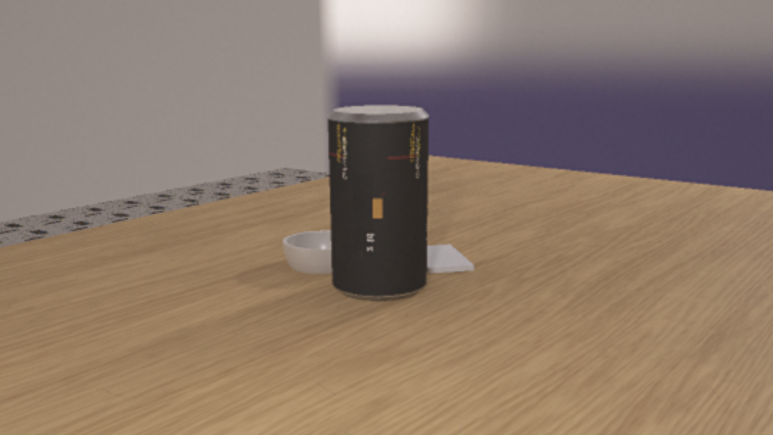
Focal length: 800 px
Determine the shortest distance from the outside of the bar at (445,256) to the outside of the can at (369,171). Roughly 1.8 centimetres
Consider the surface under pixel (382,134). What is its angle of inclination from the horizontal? Roughly 90°
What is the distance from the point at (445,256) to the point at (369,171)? Roughly 14.2 centimetres
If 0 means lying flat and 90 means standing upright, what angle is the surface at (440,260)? Roughly 1°
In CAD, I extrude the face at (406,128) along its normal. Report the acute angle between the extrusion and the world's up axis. Roughly 89°
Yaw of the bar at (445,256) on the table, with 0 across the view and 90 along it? Roughly 78°
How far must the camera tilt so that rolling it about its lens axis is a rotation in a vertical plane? Roughly 13°
